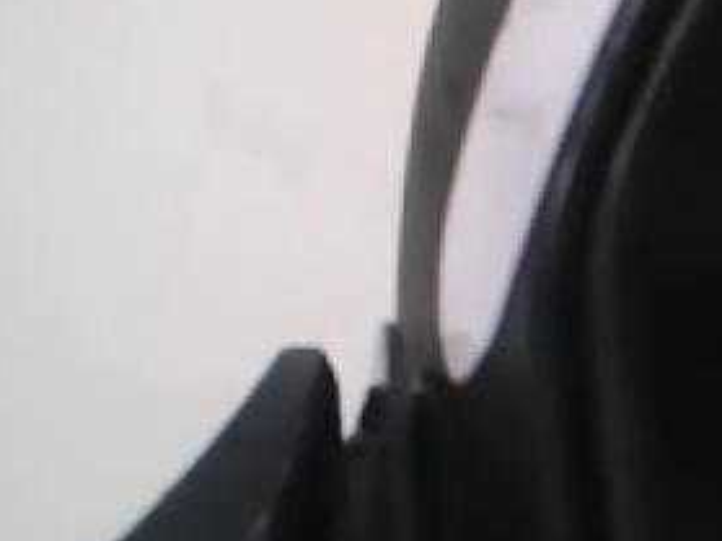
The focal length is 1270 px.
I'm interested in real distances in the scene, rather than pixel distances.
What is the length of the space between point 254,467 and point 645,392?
3.0 centimetres

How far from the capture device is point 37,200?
143.5 cm

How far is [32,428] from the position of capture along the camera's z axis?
1.35m

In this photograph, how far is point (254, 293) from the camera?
1.20 meters

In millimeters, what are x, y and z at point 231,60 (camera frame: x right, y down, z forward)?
(-131, -211, 1291)

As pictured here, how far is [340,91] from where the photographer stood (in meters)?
1.19

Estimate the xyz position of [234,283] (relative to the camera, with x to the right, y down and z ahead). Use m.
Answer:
(-0.117, 0.011, 1.221)

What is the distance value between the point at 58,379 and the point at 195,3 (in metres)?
0.40

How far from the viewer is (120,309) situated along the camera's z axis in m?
1.31

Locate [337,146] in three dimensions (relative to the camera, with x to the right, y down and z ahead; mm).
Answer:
(-22, -114, 1179)

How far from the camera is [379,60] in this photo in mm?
1170

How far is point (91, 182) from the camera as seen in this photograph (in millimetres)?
1383

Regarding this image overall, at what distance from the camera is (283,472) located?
0.10 metres

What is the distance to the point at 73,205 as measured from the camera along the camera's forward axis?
54.83 inches

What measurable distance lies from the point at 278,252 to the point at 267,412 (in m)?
1.09
